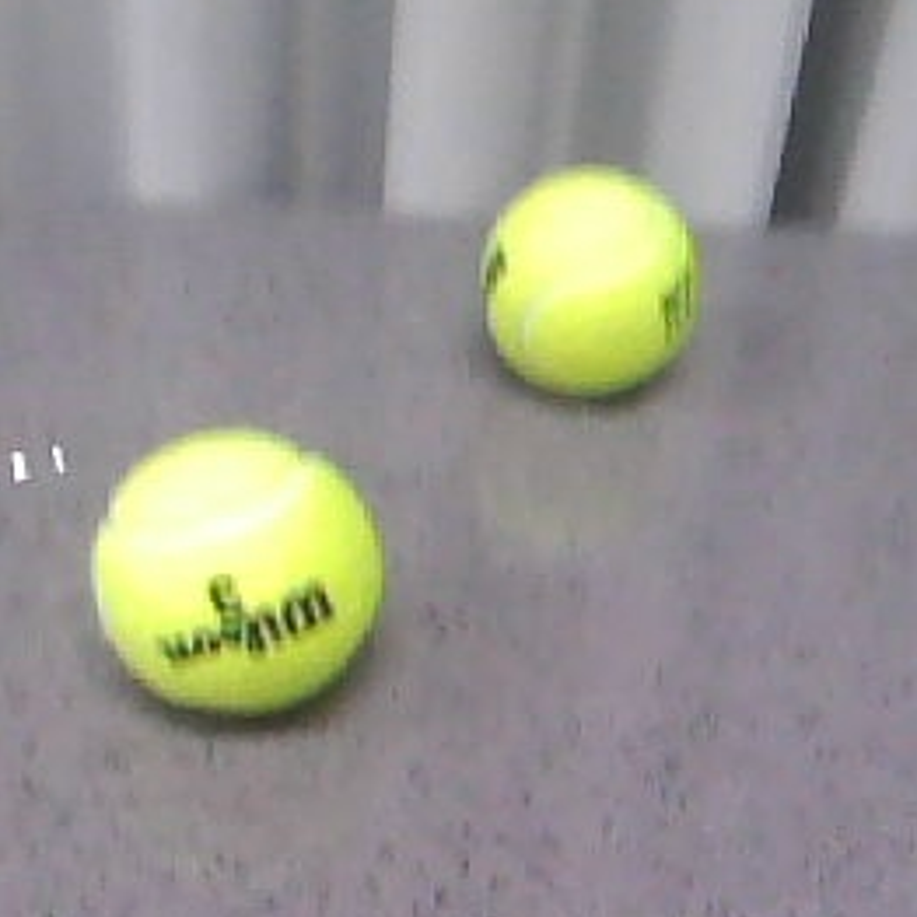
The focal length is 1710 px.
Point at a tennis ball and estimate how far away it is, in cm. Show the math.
Pixel: (236, 551)
Endpoints: (92, 572), (383, 572)
Size in the image = 383 - 92 = 291 px
Real size ~ 6.7 cm
Depth = focal length * real size / size in the image = 1710 * 6.7 / 291 = 39.4 cm
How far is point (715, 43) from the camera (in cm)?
61.4
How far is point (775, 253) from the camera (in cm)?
63.3
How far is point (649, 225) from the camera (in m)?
0.51
